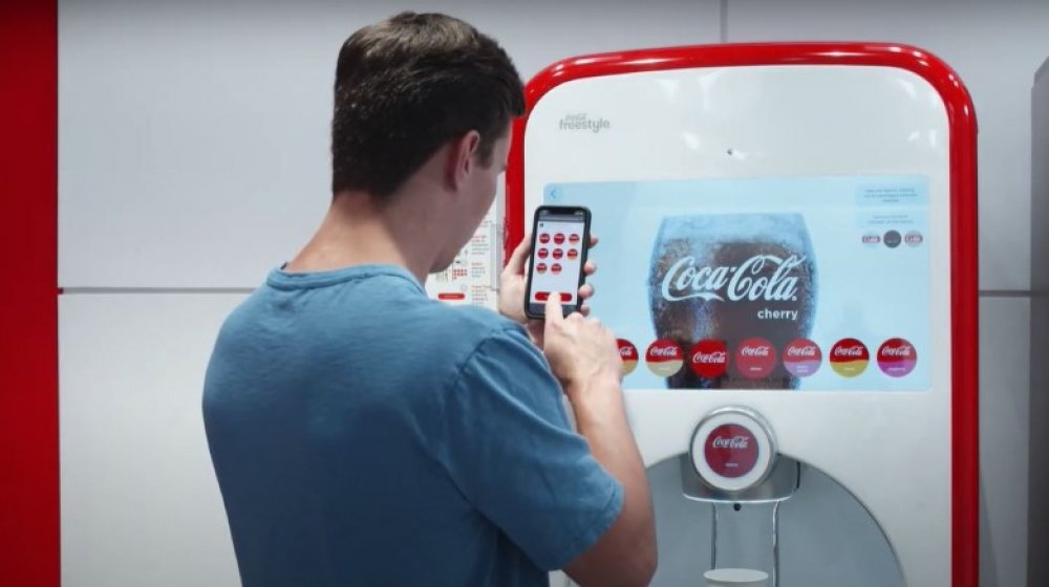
Is the touchscreen display at (763, 280) nearer than 4ft to the camera or not? Format: JSON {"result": false}
Please verify whether the lens is less than 4ft from the t-shirt sleeve at (525, 453). Format: JSON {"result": false}
Which has the larger depth value, the spot at (1048, 123) or the spot at (341, 428)? Format: JSON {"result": "spot at (1048, 123)"}
Where along the depth axis is the smartphone, counting from the camera in feet? Roughly is fine. Format: JSON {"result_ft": 7}
how far is the t-shirt sleeve at (525, 453) from the touchscreen display at (763, 280) in real life
Answer in feet. Roughly is fine. Format: JSON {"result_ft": 2}
is the spot at (589, 181) closer than 10ft to the camera
Format: JSON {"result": true}
